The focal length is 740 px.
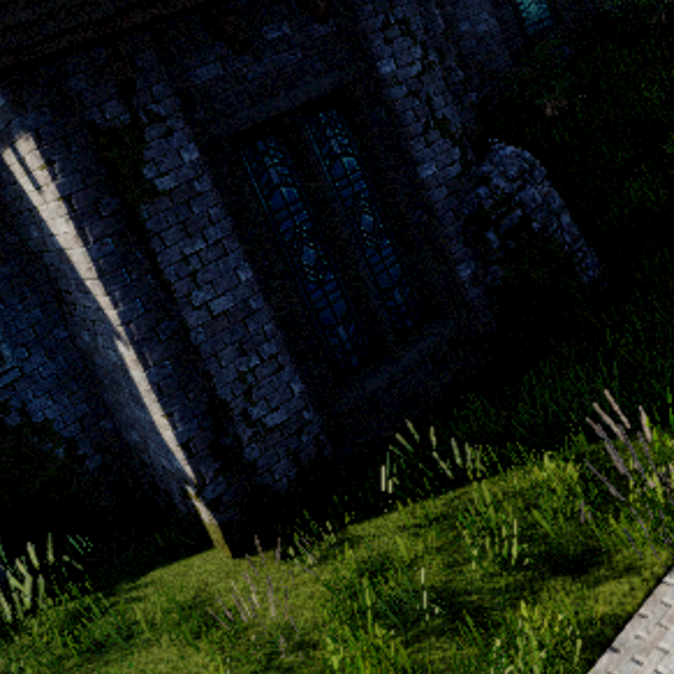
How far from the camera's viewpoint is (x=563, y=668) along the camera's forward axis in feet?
20.7

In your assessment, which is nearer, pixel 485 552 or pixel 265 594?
pixel 485 552

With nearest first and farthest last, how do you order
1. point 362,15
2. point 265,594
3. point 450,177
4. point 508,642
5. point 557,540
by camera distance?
point 508,642 < point 557,540 < point 265,594 < point 362,15 < point 450,177

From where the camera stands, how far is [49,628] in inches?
354

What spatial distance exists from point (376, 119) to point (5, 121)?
4.56 meters

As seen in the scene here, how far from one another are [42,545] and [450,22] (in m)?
11.4

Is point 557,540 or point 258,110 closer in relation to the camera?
point 557,540

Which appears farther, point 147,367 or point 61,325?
point 61,325

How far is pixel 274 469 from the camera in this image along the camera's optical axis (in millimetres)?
8909

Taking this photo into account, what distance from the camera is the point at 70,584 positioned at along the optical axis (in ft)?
30.3

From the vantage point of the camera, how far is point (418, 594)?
739 centimetres

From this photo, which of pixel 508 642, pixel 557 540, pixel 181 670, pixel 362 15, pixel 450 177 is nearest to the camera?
pixel 508 642

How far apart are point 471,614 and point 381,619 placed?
0.84 m

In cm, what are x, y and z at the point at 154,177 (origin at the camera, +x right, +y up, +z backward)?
(-199, 176, -778)

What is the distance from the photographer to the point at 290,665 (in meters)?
7.26

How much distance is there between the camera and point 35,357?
10.4 meters

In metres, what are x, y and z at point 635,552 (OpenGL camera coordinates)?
(2.58, -1.78, -6.97)

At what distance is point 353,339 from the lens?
9750mm

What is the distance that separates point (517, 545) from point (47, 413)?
6657 millimetres

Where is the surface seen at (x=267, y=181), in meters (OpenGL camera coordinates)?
(-0.86, 1.94, -8.88)

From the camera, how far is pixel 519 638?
20.3ft

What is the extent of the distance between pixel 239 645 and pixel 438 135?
6.45 m

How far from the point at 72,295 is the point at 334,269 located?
10.7ft
